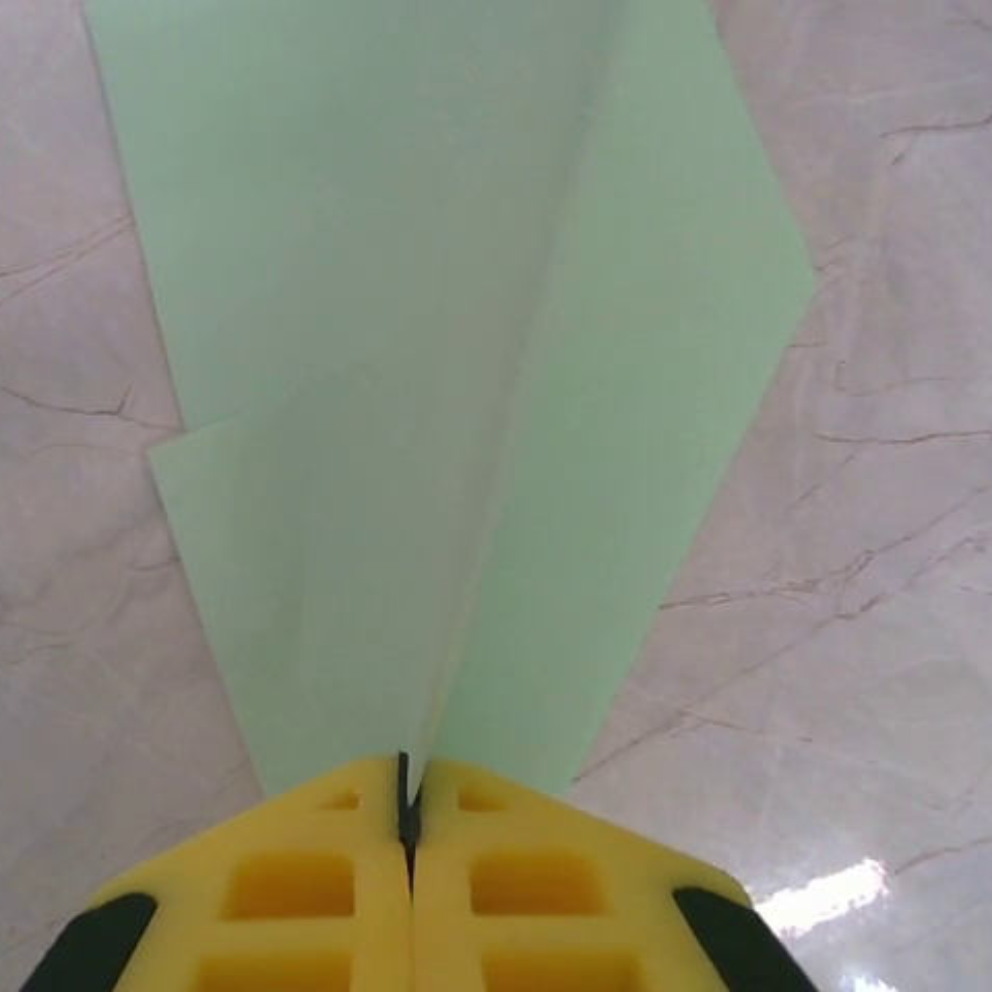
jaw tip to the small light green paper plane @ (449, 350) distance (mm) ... 63
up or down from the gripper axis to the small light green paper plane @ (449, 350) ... up
